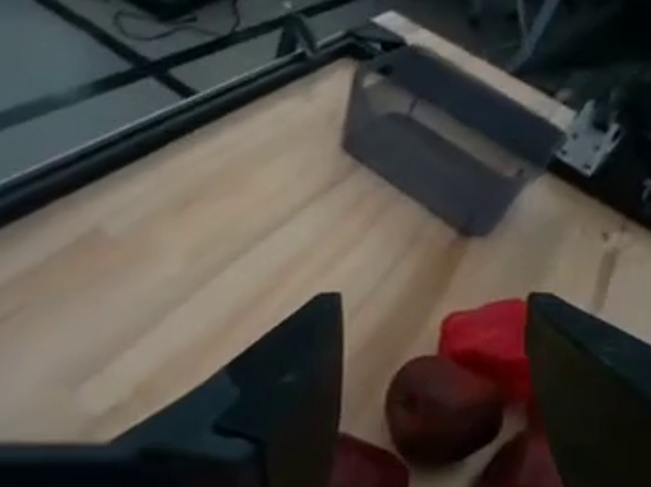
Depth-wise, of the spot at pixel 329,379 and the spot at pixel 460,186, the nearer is the spot at pixel 329,379.
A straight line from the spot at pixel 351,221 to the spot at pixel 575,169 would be 29.7 cm long.
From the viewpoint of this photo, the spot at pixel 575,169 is 66.1 cm away.
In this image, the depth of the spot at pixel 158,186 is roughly 50.4 cm.
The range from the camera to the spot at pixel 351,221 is 53.2 cm.
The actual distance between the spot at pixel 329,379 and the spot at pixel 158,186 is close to 43.9 cm.
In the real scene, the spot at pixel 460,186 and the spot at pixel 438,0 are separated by 268.7 cm, point to point.
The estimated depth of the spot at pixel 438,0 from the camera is 292.1 cm.
